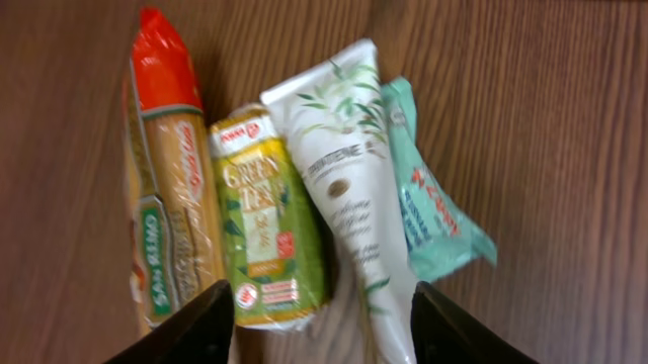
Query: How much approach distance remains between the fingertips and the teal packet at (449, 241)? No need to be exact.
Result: 10 cm.
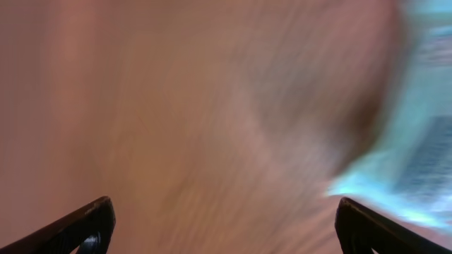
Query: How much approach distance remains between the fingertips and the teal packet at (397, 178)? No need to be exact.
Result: 5 cm.
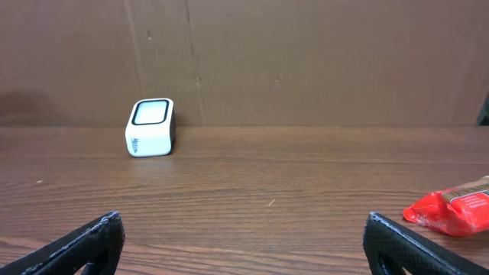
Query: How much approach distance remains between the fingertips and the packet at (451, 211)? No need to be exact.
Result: 15 cm.
